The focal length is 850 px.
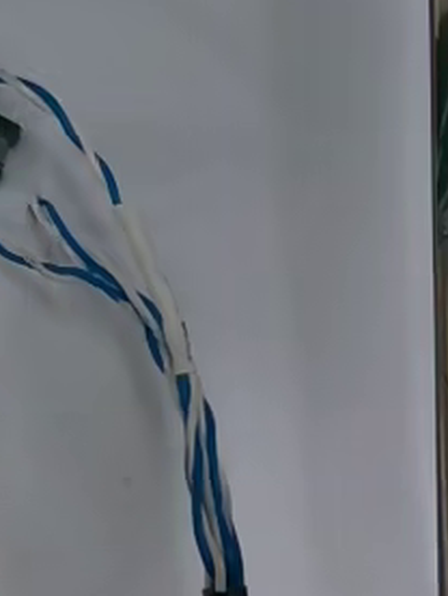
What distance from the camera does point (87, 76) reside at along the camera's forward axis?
128 millimetres

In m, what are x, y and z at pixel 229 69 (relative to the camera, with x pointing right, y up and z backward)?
(0.001, 0.033, -0.129)

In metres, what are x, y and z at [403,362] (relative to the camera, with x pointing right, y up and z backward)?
(0.029, -0.011, -0.137)

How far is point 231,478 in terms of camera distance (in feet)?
0.455

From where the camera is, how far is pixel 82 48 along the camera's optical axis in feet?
0.418

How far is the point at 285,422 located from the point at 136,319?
0.096 feet

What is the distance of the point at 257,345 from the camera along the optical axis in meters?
0.135

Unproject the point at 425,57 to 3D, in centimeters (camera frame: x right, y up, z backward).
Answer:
(3.0, 3.5, -12.9)

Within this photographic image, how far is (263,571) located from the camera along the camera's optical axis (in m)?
0.142

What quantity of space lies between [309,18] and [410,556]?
88mm

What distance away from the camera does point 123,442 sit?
137mm

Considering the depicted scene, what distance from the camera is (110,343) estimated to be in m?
0.134

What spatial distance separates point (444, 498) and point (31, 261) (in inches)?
3.05

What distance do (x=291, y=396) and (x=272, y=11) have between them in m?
0.058

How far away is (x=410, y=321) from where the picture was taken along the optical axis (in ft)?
0.445

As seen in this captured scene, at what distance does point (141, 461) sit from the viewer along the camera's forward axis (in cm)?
13.8

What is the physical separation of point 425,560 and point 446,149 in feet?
0.225
